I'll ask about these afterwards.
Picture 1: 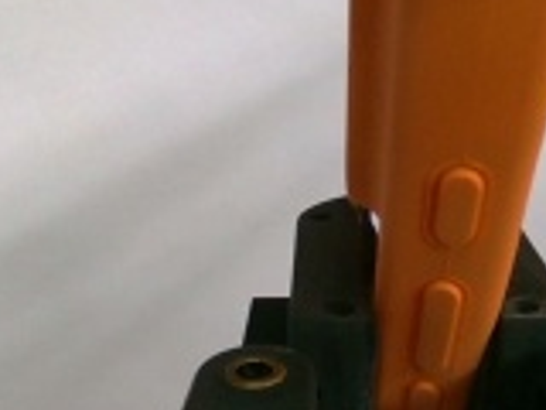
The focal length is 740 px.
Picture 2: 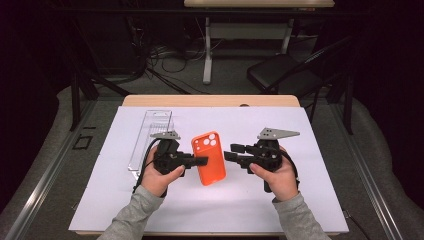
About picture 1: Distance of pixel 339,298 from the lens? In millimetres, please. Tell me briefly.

Its depth is about 86 mm.

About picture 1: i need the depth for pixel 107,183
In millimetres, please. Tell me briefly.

299 mm from the camera.

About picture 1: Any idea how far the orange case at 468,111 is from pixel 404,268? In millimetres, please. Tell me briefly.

About 19 mm apart.

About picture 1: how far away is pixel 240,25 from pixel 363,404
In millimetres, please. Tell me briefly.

About 340 mm.

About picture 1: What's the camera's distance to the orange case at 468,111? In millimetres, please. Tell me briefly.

I'd estimate 64 mm.

